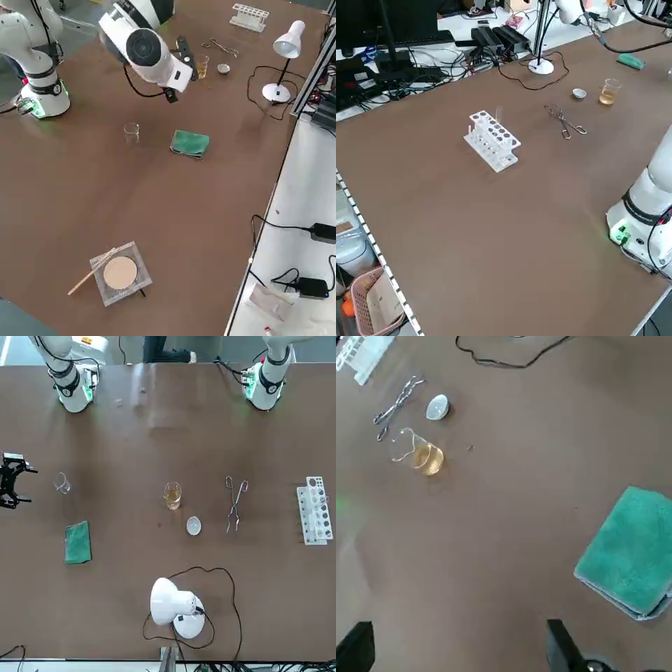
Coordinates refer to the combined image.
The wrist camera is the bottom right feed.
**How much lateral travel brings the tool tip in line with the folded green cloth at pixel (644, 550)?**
I'd say 217mm to the right.

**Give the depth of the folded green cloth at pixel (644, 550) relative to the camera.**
I'd estimate 368mm.

